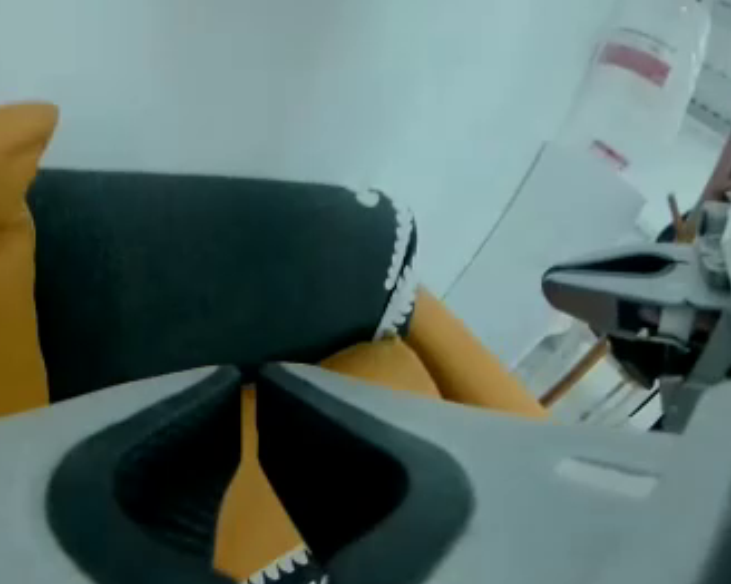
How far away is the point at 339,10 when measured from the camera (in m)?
0.233

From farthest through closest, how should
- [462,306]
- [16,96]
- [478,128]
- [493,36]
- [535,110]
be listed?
[462,306] > [535,110] > [478,128] > [493,36] > [16,96]

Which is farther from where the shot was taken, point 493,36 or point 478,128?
point 478,128

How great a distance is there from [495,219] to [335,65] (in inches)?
28.68

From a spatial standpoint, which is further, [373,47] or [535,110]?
[535,110]

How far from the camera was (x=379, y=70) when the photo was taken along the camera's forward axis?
312 mm

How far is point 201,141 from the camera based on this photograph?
0.237 m

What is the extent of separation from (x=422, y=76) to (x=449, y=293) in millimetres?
758

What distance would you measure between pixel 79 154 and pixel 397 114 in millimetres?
347

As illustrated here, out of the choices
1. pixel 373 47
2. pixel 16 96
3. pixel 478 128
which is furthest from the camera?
pixel 478 128

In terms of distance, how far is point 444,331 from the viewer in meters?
0.502

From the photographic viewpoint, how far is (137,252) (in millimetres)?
213

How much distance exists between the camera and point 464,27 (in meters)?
0.351

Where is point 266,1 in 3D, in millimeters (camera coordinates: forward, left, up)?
(187, 60, 218)

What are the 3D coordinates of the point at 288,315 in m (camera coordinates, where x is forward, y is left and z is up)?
(0.360, 0.080, -0.027)

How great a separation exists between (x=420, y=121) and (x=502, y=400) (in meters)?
0.368

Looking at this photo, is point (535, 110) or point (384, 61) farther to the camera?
point (535, 110)

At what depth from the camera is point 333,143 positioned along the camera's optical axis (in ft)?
1.122

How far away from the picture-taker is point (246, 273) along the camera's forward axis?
0.976 ft

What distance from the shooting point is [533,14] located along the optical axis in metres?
0.430

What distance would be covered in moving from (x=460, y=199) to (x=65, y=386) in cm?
67.3

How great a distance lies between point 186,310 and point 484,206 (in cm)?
69.9

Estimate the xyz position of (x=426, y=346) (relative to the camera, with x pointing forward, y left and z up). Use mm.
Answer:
(492, -84, -75)
